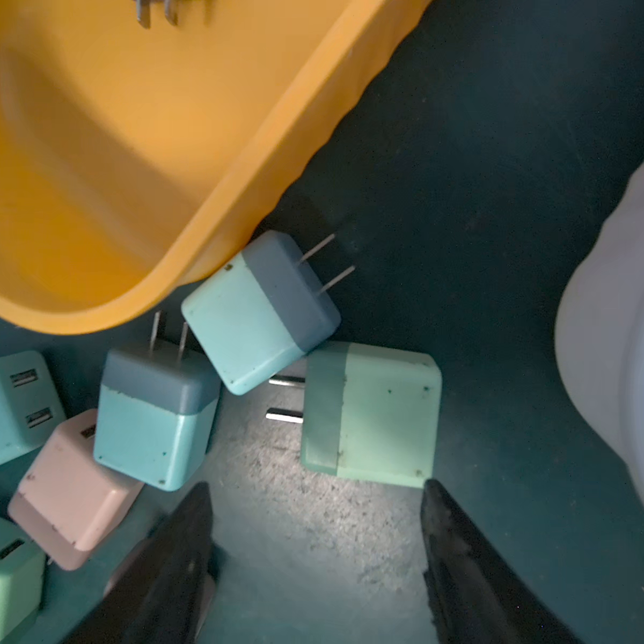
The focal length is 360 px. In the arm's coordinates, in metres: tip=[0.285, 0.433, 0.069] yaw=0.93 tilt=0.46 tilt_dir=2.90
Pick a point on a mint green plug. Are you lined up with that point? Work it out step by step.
Mint green plug: at (371, 415)
Spot straight below the gripper: (339, 461)
Offset right in the image ≈ 0.010 m
Offset up in the image ≈ 0.016 m
Image right, in the arm's axes = (cos(yaw), sin(yaw)) = (cos(0.93), sin(0.93)) = (0.598, 0.802)
Image up, in the arm's axes = (-sin(yaw), cos(yaw)) = (-0.802, 0.598)
Move = offset right × image right + offset up × image up = 0.010 × (0.598, 0.802) + 0.016 × (-0.802, 0.598) = (-0.007, 0.018) m
Goal = tip + move = (0.285, 0.433) + (-0.007, 0.018) = (0.278, 0.451) m
Distance to move = √((-0.007)² + 0.018²) = 0.019 m
Lined up (within 0.02 m)? 0.019 < 0.02, so yes
